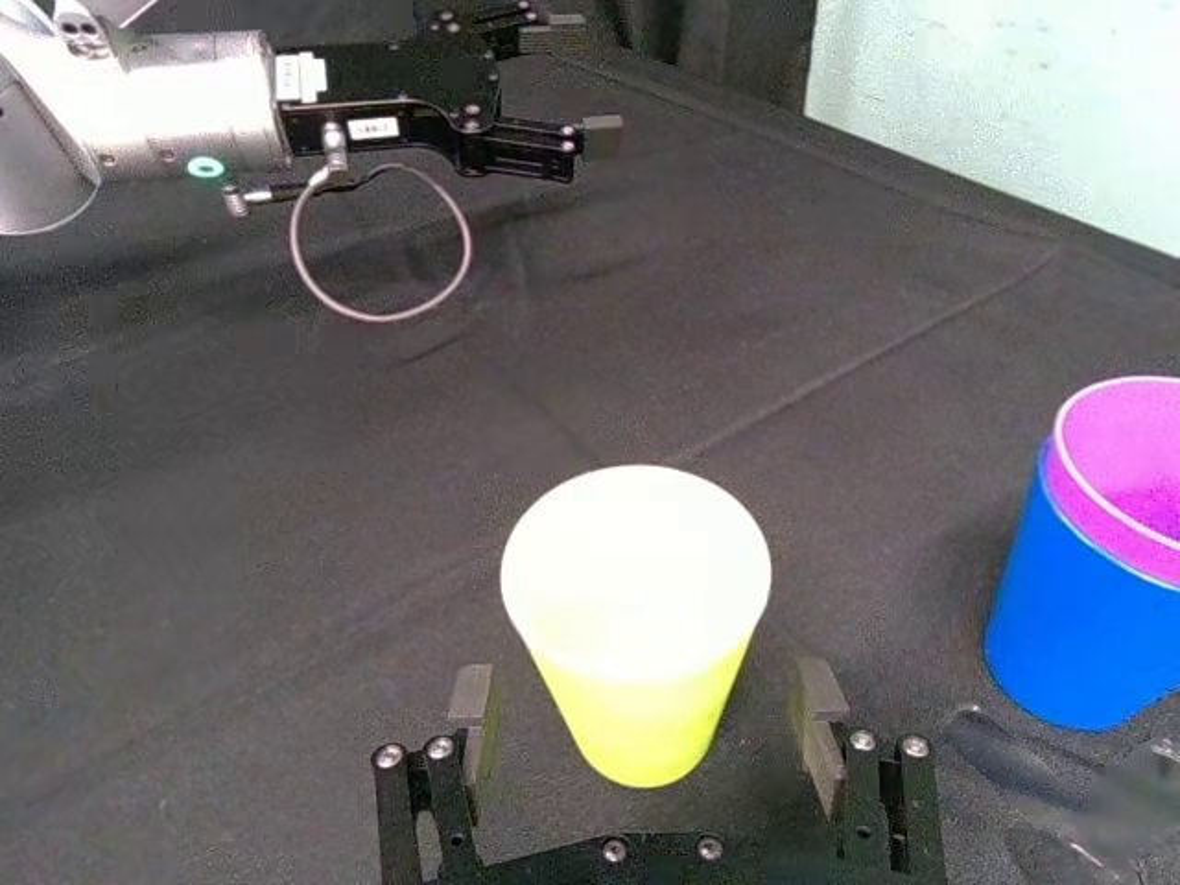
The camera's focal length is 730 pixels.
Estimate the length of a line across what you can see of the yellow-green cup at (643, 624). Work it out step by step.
Physical size ≈ 5.9 cm
Endpoints: (502, 567), (740, 663)
Size in the image = √((740 − 502)² + (663 − 567)²) = 257 px
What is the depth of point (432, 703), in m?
0.24
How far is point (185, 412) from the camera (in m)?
0.36
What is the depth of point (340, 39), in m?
0.70
